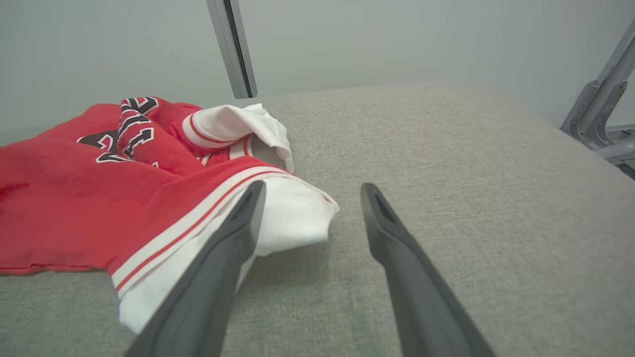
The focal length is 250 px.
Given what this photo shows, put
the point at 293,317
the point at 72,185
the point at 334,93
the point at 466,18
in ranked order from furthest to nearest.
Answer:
the point at 466,18 → the point at 334,93 → the point at 72,185 → the point at 293,317

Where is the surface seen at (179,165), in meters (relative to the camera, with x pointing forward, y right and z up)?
(0.191, -0.108, 0.008)

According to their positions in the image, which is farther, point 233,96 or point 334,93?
point 233,96

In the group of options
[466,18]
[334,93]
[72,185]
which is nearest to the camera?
[72,185]

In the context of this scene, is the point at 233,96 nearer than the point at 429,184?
No

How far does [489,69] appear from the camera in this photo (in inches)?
25.31

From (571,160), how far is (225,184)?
305mm

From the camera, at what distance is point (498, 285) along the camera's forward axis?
13.7 centimetres

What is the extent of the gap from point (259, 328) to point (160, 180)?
12.8 centimetres

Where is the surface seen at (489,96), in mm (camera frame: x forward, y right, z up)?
(327, 239, 108)

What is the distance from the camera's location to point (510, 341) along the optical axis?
0.386 feet

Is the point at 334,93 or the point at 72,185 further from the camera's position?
the point at 334,93

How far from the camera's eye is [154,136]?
198 mm

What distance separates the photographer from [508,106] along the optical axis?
1.000 ft

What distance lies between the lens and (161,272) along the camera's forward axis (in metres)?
0.130

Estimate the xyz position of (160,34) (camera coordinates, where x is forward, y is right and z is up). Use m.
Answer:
(0.553, -0.363, 0.329)

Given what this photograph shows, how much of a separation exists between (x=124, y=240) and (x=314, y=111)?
9.20 inches

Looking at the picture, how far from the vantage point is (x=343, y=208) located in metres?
0.180

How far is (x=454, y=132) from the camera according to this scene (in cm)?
25.5

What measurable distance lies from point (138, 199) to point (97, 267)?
0.169 ft

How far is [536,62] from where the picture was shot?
2.066 ft

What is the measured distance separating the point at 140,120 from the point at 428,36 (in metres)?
0.652

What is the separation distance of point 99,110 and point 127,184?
28.0 cm
